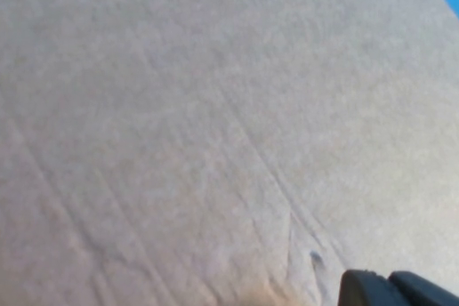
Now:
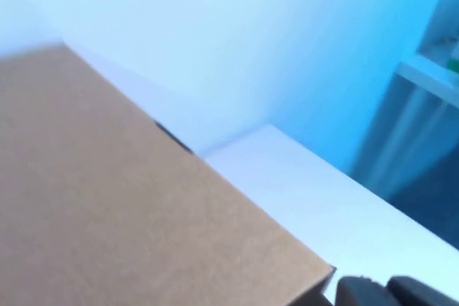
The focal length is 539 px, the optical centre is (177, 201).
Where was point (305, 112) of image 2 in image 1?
out of view
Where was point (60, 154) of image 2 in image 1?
out of view
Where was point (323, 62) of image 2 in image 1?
out of view
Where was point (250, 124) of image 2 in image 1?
out of view
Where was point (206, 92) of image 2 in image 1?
out of view
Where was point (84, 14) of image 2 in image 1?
out of view
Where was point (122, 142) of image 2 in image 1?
out of view
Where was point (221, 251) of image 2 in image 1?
out of view
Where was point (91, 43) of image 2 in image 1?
out of view
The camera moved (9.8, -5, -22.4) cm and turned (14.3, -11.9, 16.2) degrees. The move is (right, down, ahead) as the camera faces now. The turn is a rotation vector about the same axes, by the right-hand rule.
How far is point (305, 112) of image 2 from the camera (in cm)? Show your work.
Match in image 1: out of view, so can't triangulate
Depth ~ 88.8 cm
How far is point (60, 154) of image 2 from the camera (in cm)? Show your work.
Match in image 1: out of view, so can't triangulate
Depth ~ 39.9 cm
